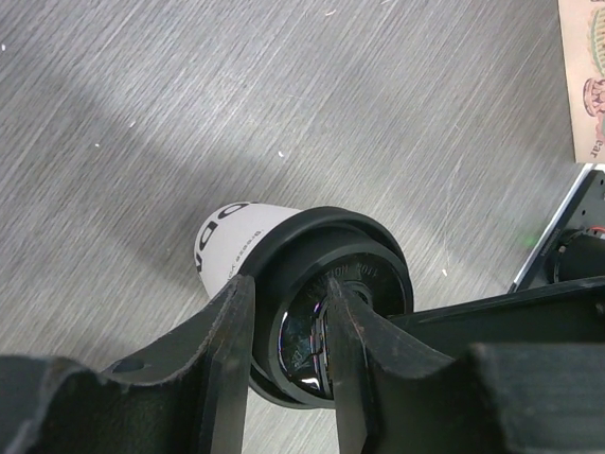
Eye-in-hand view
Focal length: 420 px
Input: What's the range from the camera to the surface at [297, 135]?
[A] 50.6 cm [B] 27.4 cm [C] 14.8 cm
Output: [B]
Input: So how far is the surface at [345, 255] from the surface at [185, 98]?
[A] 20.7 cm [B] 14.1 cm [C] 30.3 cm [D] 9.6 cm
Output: [B]
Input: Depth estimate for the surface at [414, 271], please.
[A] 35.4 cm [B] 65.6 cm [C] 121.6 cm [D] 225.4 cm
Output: [A]
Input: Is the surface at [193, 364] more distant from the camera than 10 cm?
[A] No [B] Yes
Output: [A]
